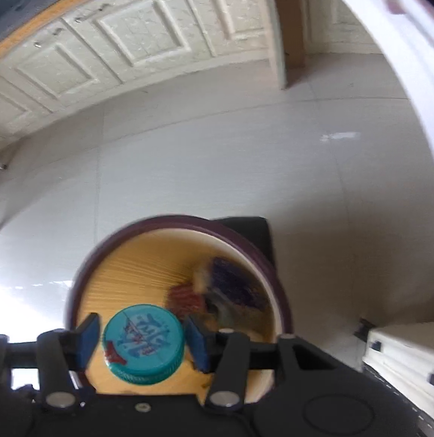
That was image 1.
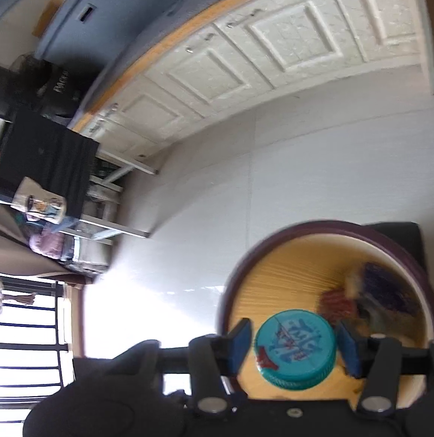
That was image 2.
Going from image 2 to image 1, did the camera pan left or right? right
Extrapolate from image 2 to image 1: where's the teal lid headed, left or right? left
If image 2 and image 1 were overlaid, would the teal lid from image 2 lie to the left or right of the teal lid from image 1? right
